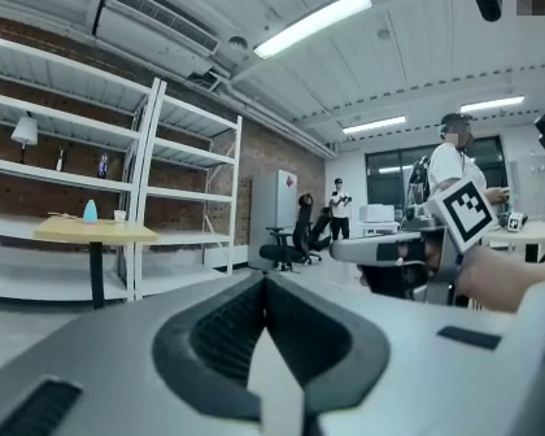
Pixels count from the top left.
how far the surface at (414, 113) from the surface at (262, 83)
Measure in meters.
=> 3.17 meters.
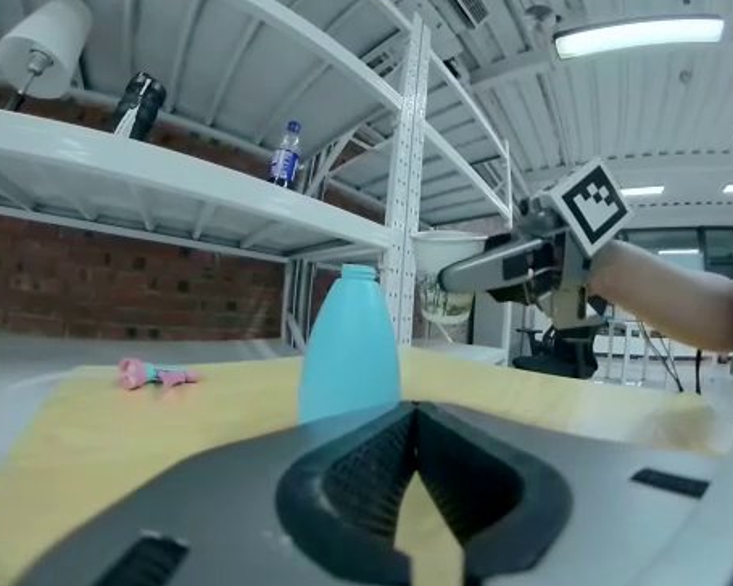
how far the surface at (350, 227) from the surface at (563, 110)
Measure in meters.
=> 2.74 meters.
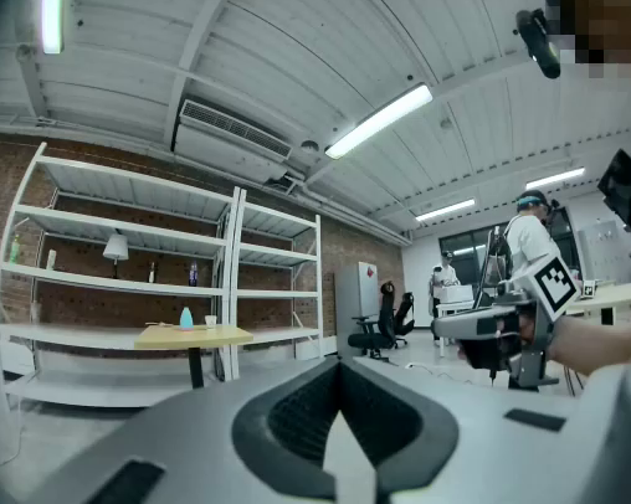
how far the surface at (457, 150) from the surface at (234, 286)
Measure in meters.
=> 3.28 meters.
